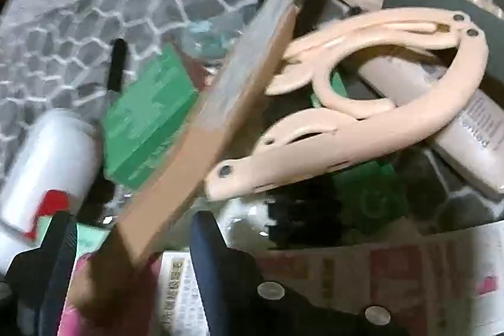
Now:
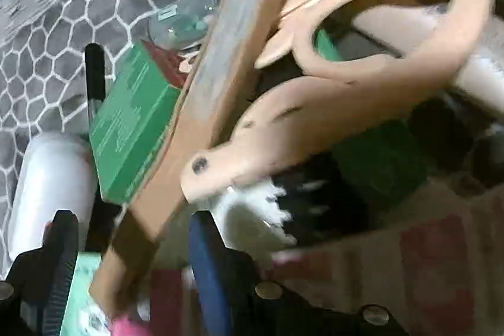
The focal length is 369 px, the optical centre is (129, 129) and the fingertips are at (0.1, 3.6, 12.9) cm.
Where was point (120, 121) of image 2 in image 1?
[139, 113]
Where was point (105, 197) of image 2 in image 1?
[107, 178]
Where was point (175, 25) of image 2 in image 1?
[203, 41]
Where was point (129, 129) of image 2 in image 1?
[147, 122]
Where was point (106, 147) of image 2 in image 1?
[120, 135]
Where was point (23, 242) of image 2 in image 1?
[13, 212]
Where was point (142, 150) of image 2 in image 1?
[154, 143]
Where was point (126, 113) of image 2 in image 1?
[146, 107]
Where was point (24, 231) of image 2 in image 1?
[17, 201]
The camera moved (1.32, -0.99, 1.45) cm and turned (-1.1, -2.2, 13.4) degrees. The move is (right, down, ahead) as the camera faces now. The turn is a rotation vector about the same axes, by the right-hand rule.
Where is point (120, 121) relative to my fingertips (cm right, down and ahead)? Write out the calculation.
In image 1: (139, 113)
Lens distortion: small
Without the rotation = (139, 113) rotated by (1.1, 2.2, -13.4) degrees = (148, 102)
Shift in x = 148 - 120 = 28 px
Pixels from centre = 148 - 129 = 19 px
Depth = (focal length · move right - pixels from centre · move ahead) / shift = (369 · 1.32 - 19 · 1.45) / 28 = (487.08 - 27.55) / 28 = 459.53 / 28 = 16.4 cm
Right of the camera = (x - centre x) · depth / focal length = (120 - 129) · 16.4 / 369 = -0.4 cm
Down from the camera = (y - centre y) · depth / focal length = (121 - 129) · 16.4 / 369 = -0.4 cm
Offset = (right, down, depth) - fingertips = (-0.4, -0.4, 16.4) - (0.1, 3.6, 12.9) = (-0.5, -4.0, 3.5) cm
Between the fingers? no
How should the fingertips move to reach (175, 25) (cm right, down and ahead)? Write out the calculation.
In image 1: (203, 41)
Lens distortion: small
Without the rotation = (203, 41) rotated by (1.1, 2.2, -13.4) degrees = (195, 16)
Shift in x = 195 - 175 = 20 px
Pixels from centre = 195 - 129 = 66 px
Depth = (focal length · move right - pixels from centre · move ahead) / shift = (369 · 1.32 - 66 · 1.45) / 20 = (487.08 - 95.7) / 20 = 391.38 / 20 = 19.6 cm
Right of the camera ≈ 2.6 cm
Down from the camera ≈ -5.7 cm
Offset = (right, down, depth) - fingertips = (2.6, -5.7, 19.6) - (0.1, 3.6, 12.9) = (2.5, -9.3, 6.7) cm
Between the fingers? no
